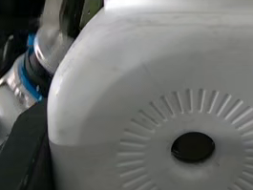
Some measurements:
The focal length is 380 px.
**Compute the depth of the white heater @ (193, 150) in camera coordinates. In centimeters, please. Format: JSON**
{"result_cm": 7.4}

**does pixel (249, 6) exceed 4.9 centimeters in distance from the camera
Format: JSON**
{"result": true}

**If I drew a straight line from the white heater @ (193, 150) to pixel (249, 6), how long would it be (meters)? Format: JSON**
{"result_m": 0.030}

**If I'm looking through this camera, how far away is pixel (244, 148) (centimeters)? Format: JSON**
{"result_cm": 7.0}

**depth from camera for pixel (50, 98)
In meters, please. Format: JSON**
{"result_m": 0.074}

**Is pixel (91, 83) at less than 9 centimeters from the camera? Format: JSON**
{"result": true}

